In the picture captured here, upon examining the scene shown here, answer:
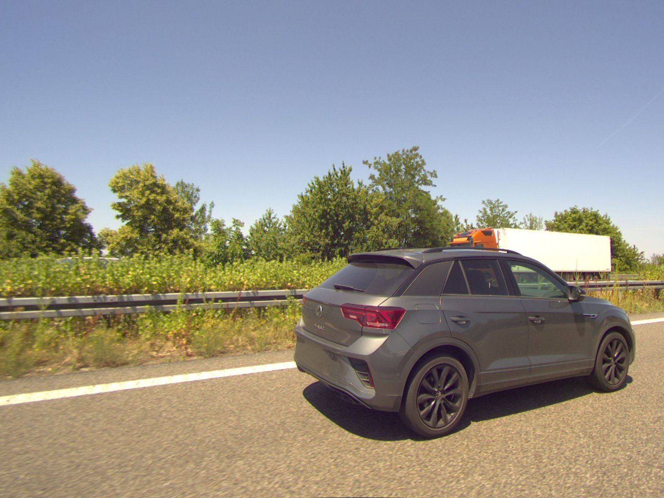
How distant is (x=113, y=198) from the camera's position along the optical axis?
95.7ft

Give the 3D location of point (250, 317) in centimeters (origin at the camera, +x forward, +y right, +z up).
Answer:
(268, -52, -42)

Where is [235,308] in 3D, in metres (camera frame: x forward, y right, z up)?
(2.65, -0.61, -0.37)

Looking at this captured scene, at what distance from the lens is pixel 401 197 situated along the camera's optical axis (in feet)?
132

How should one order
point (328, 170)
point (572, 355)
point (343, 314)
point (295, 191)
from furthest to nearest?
point (295, 191) > point (328, 170) > point (572, 355) > point (343, 314)

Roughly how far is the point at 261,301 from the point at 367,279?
0.83 m

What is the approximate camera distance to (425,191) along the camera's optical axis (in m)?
39.4

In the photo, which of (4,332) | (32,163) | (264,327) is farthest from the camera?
(32,163)

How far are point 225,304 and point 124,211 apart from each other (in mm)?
30926

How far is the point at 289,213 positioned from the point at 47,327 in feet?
110

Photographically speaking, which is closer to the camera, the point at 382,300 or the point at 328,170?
the point at 382,300

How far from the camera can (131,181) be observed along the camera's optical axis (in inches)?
1162

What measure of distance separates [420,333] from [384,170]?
40.8 meters

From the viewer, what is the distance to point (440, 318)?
3.42 m

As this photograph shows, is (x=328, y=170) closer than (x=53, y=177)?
No

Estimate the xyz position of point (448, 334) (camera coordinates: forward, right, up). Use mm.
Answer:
(3415, 995, -701)

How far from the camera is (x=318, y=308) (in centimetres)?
294

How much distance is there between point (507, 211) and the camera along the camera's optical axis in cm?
4556

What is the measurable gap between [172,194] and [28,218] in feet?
28.7

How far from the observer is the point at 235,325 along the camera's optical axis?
264 centimetres

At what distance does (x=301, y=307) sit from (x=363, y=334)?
0.52 m

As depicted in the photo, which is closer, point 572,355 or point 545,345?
point 572,355

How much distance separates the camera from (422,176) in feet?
128
